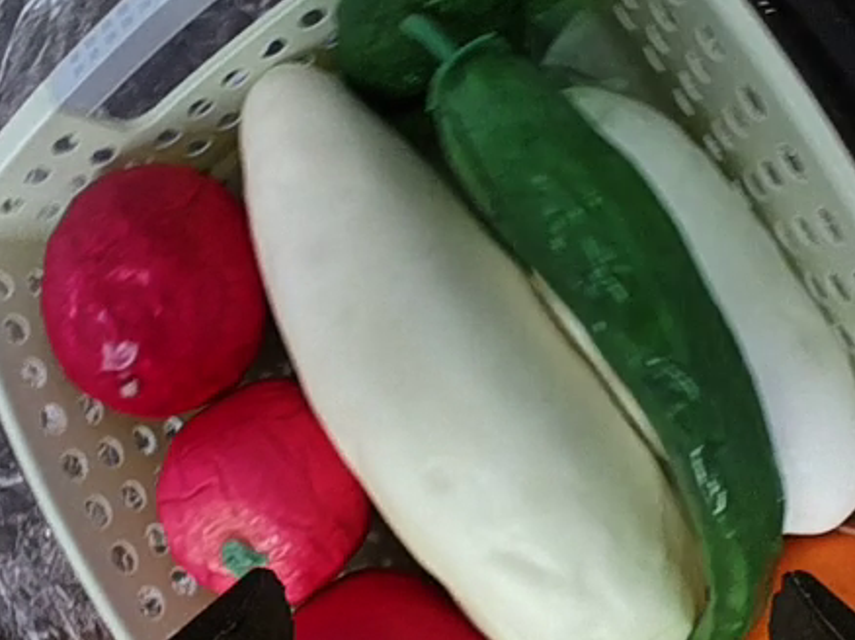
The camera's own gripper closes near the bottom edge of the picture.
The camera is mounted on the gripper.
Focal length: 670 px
Prompt: Project the fingertip-to-long green vegetable located at (598, 274) vector onto the approach axis: how long is it?
Response: 45 millimeters.

Prompt: Need depth of the white radish located at (449, 393) from the camera.
Response: 146 millimeters.

Prompt: Should the TCP slide left or right to align with the white radish located at (449, 393)?
Response: Left.

Prompt: left/right + up/down from the gripper axis to the long green vegetable located at (598, 274)
Response: 12 millimeters right and 36 millimeters up.

